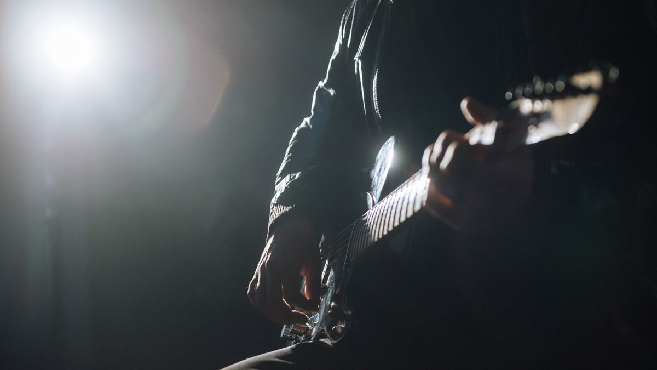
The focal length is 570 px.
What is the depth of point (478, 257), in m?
0.923
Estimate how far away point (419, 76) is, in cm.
124.4
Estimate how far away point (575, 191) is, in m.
0.802
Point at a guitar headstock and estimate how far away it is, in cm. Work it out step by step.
Position in the image: (546, 109)
Opposite edges: (470, 142), (617, 76)
Apparent span = √((617 - 470)² + (142 - 76)²) = 161 px
Real span ≈ 20.1 cm
Depth = focal length · real span / apparent span = 570 · 20.1 / 161 = 71.2 cm
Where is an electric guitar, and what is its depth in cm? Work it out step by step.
Position in the image: (413, 195)
Opposite edges: (281, 333), (612, 66)
Apparent span = √((612 - 281)² + (333 - 66)²) = 425 px
Real span ≈ 67.7 cm
Depth = focal length · real span / apparent span = 570 · 67.7 / 425 = 90.8 cm
